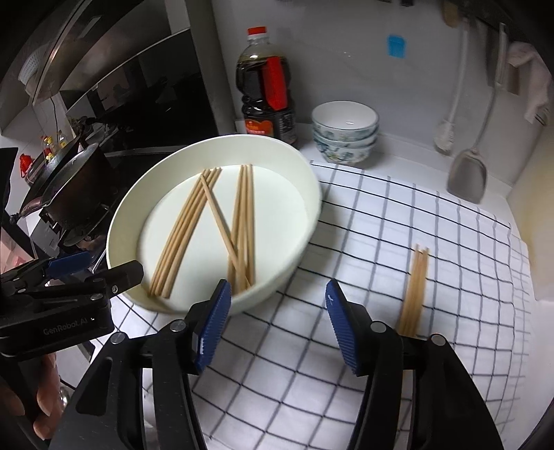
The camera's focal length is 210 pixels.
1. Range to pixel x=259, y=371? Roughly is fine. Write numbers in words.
one hundred ninety-three millimetres
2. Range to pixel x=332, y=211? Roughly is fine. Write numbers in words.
three hundred seven millimetres
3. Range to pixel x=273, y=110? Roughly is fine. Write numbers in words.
three hundred twenty-three millimetres
